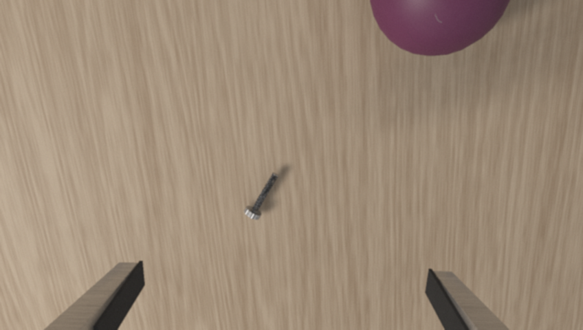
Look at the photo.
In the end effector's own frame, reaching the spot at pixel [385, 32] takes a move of 2 inches to the right, 3 inches up and 2 inches forward.
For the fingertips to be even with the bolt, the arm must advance 3 inches.
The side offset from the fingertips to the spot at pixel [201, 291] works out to 2 inches to the left.
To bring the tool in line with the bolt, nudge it left.
